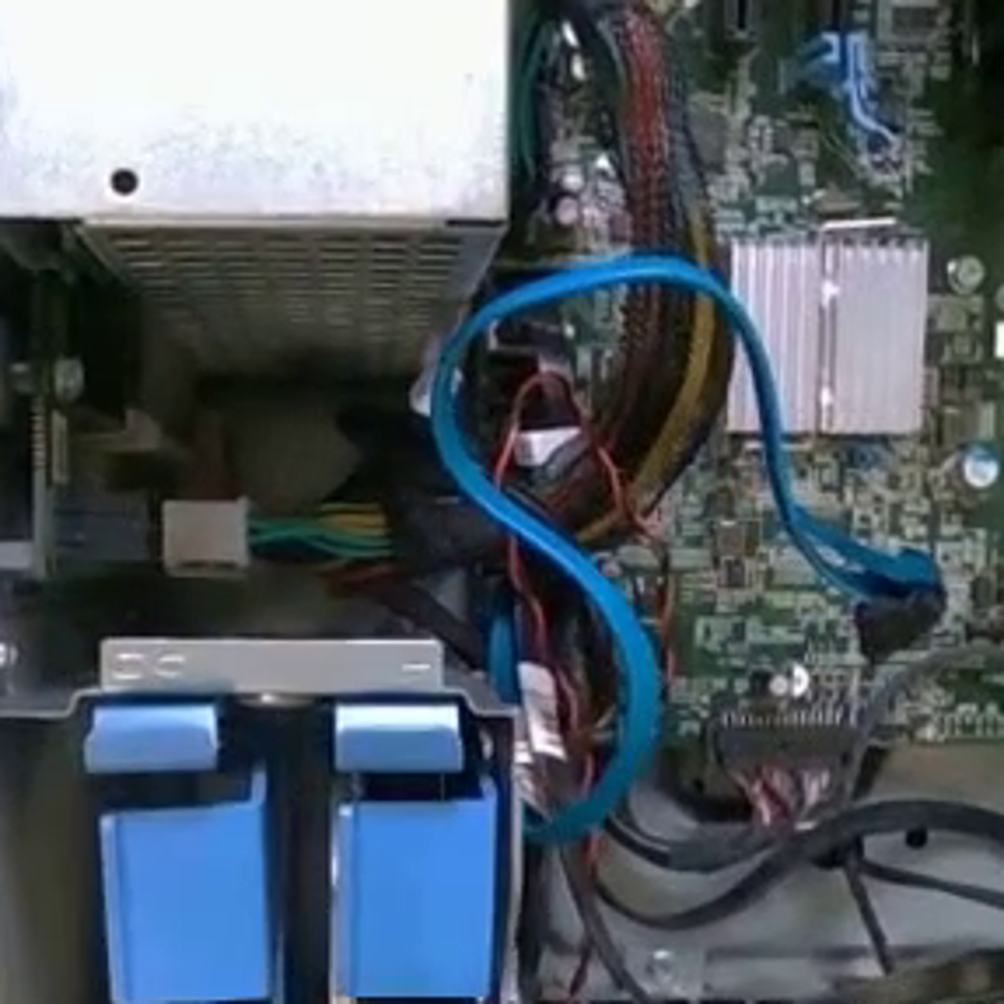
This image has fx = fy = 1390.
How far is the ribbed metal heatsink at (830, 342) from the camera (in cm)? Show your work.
Actual span: about 4.5 cm
Edges: (830, 229), (830, 435)
Span in pixels = 435 - 229 = 206 px
Depth = focal length * actual span / span in pixels = 1390 * 4.5 / 206 = 30.4 cm
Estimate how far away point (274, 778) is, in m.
0.191
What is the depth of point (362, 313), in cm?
22.1
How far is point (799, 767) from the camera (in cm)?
31.7
